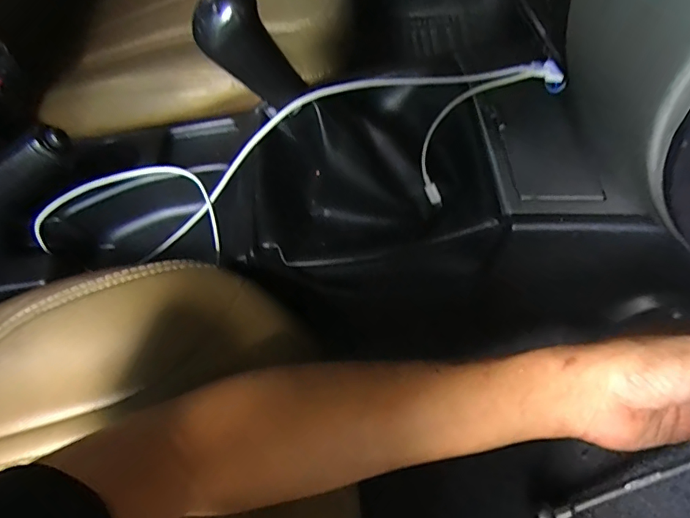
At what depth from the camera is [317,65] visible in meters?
0.562

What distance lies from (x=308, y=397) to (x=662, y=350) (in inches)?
8.15

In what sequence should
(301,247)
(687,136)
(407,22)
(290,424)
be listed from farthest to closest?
(407,22) → (301,247) → (290,424) → (687,136)

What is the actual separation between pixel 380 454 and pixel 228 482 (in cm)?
9.0

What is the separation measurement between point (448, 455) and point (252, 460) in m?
0.121

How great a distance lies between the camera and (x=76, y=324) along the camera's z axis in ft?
1.246

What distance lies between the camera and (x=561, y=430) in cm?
29.8

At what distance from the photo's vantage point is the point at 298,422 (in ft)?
0.909

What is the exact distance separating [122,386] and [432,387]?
233 mm

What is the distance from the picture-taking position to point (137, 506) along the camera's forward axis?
253mm

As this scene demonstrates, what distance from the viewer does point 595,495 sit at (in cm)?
51.9

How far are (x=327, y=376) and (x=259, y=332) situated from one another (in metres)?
0.105

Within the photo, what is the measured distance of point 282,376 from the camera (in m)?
0.292

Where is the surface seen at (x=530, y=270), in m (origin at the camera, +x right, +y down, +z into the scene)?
(0.167, 0.010, 0.429)

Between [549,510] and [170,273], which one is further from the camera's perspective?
[549,510]

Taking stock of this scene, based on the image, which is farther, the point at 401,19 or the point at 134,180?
the point at 401,19

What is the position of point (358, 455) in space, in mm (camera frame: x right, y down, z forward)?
(8, 118, 288)

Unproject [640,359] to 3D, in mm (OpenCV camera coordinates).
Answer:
(171, 58, 276)

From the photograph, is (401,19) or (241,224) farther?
(401,19)

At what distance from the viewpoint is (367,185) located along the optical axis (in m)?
0.448

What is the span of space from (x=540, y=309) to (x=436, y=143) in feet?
0.612

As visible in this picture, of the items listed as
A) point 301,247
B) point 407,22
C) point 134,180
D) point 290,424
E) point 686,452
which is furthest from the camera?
point 407,22

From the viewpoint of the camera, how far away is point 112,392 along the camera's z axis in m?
0.361
